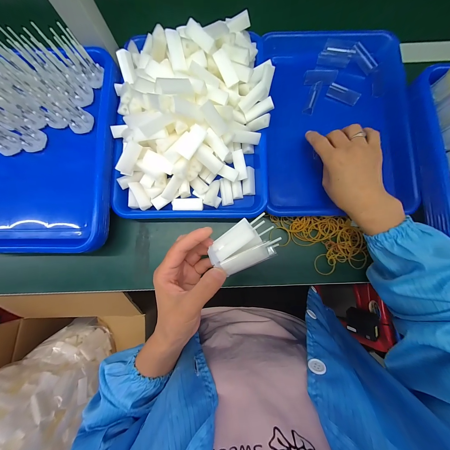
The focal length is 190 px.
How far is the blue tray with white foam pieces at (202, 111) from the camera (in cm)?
29.1
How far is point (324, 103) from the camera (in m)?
0.314
